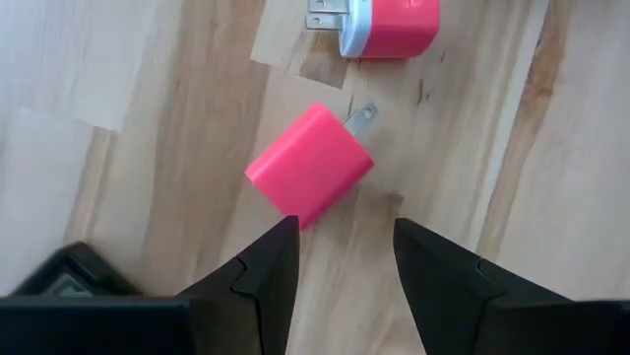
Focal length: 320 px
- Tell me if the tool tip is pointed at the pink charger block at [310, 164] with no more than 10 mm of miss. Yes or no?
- no
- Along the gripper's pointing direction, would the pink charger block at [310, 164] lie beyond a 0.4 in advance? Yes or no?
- yes
